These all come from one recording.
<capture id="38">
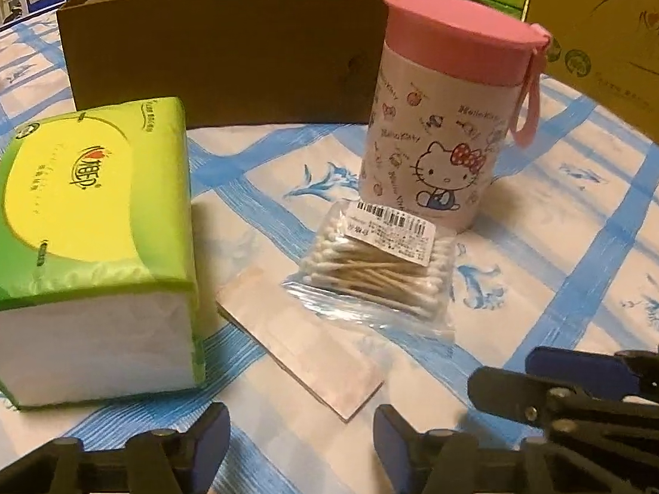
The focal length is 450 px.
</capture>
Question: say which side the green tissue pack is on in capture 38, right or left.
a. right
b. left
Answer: b

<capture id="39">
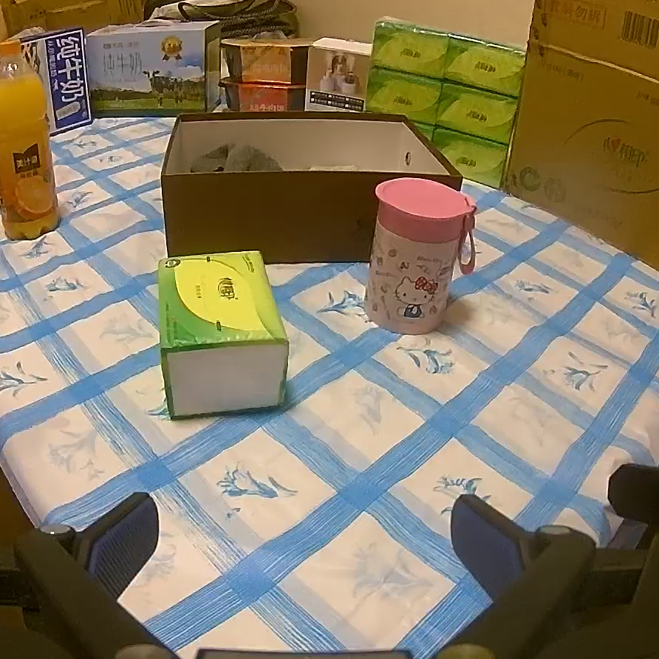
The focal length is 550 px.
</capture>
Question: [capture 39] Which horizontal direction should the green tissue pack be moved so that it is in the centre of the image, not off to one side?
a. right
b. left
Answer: a

